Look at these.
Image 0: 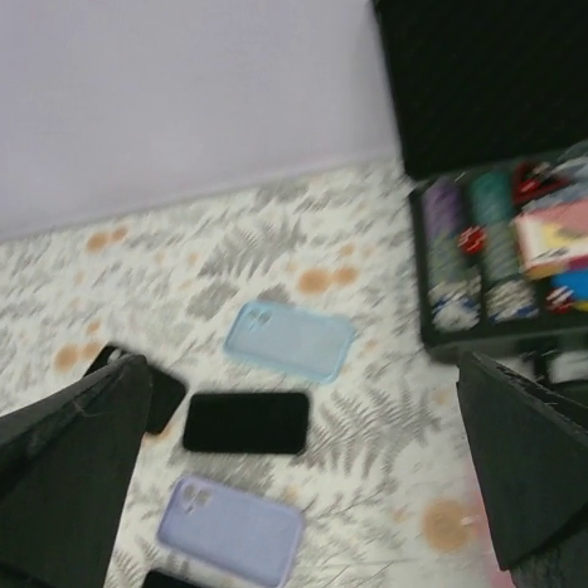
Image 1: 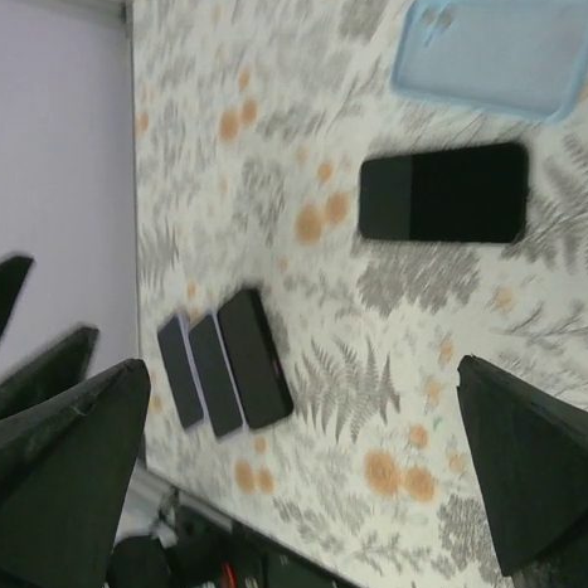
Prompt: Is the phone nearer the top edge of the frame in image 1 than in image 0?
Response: yes

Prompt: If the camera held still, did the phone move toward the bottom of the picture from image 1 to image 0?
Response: yes

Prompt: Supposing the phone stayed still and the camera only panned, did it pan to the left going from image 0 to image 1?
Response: yes

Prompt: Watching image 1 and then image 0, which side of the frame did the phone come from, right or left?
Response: right

